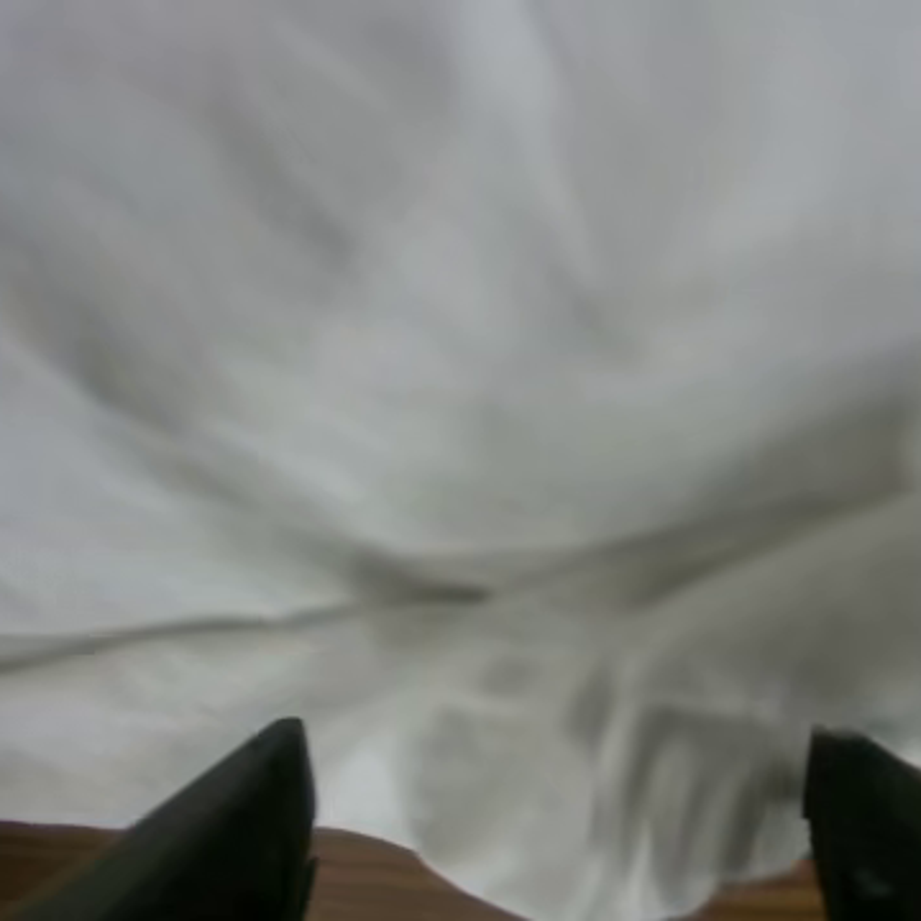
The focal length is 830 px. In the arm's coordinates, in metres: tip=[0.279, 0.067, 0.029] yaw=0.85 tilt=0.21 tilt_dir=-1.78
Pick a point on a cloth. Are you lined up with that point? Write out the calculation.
Cloth: at (576, 395)
Going straight down, the gripper lands at: (625, 556)
Offset right in the image: about -0.007 m
Offset up in the image: about 0.027 m
Image right, in the arm's axes = (cos(yaw), sin(yaw)) = (cos(0.85), sin(0.85)) = (0.660, 0.751)
Image up, in the arm's axes = (-sin(yaw), cos(yaw)) = (-0.751, 0.660)
Move = offset right * image right + offset up * image up = -0.007 * (0.660, 0.751) + 0.027 * (-0.751, 0.660) = (-0.025, 0.013) m
Target = tip + move = (0.279, 0.067) + (-0.025, 0.013) = (0.254, 0.080) m
Distance to move = sqrt((-0.025)^2 + 0.013^2) = 0.028 m
Lined up (within 0.02 m)? 0.028 >= 0.02, so no
